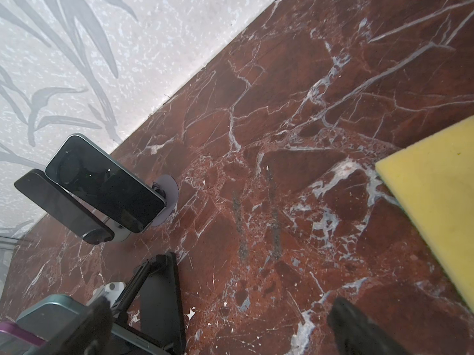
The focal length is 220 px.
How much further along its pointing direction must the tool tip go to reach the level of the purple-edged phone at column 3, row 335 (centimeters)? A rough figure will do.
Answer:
~8 cm.
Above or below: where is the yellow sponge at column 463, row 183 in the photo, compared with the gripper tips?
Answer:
Above.
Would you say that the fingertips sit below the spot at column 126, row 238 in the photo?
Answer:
Yes.
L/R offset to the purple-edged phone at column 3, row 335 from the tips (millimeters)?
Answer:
226 mm to the left.
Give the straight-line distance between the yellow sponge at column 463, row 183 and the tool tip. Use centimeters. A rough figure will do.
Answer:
~19 cm.
